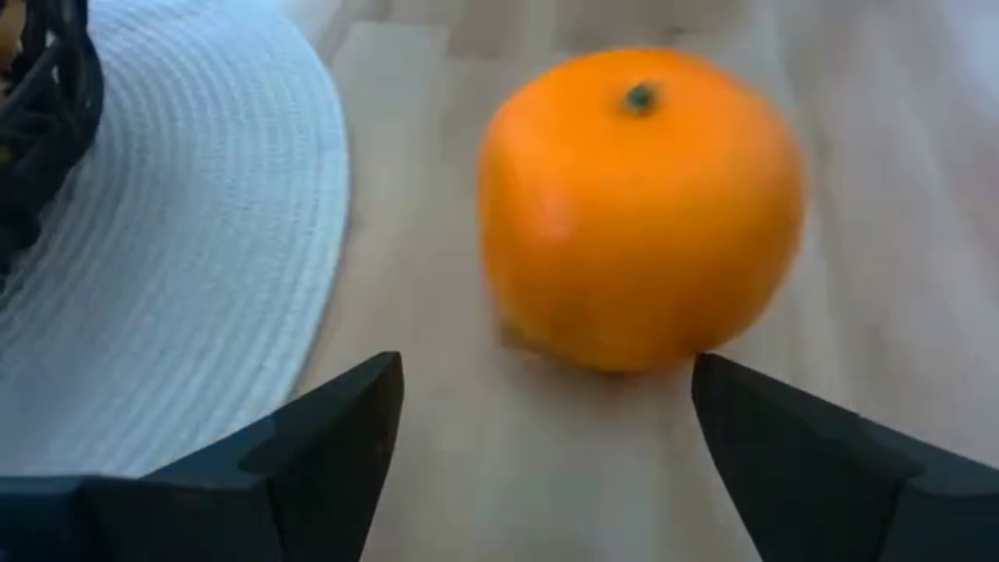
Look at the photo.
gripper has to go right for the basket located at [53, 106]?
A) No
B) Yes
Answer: A
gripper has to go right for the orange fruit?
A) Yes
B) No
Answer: A
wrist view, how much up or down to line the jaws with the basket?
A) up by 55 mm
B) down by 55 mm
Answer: A
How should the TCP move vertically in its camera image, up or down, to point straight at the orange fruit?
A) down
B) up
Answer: B
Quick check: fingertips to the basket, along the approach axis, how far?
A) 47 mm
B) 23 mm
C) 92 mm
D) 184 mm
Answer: A
